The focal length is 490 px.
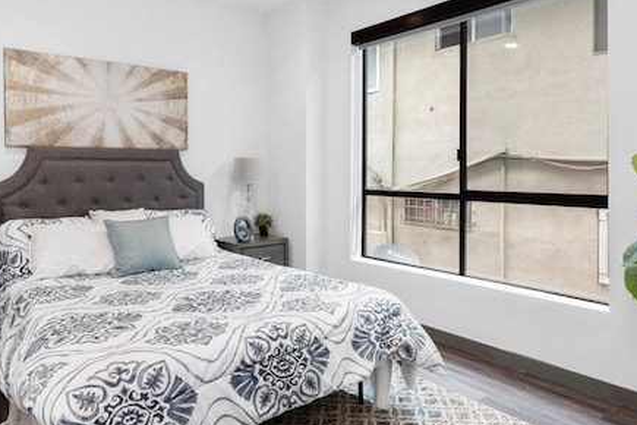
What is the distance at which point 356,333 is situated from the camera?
230cm

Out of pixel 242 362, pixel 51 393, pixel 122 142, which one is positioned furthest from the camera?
pixel 122 142

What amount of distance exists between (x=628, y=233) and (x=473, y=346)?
1.17m

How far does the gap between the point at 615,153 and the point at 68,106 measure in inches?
132

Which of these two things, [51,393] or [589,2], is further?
[589,2]

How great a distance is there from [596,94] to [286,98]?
2320 mm

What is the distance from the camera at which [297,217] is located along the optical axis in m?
4.30

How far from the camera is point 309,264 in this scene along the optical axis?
4293 millimetres

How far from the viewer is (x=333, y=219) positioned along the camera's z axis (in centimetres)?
435

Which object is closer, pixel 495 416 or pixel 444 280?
pixel 495 416

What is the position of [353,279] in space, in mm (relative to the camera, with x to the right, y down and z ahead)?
(274, 544, 4203)

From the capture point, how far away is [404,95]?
3996mm

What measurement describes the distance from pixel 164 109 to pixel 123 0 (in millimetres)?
867

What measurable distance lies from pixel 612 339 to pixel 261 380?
197 centimetres

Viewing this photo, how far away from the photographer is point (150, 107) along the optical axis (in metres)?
3.68

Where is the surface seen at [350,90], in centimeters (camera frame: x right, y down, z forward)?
(26, -102, 412)

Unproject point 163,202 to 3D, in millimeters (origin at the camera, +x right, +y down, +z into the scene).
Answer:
(-1217, -75, 3746)

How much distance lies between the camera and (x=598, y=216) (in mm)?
3093

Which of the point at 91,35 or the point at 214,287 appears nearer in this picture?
the point at 214,287

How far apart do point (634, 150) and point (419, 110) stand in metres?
1.52

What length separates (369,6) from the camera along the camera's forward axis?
3931 millimetres

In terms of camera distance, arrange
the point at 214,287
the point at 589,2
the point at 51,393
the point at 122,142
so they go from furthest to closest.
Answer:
the point at 122,142 → the point at 589,2 → the point at 214,287 → the point at 51,393

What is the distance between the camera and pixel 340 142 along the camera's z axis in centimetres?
423
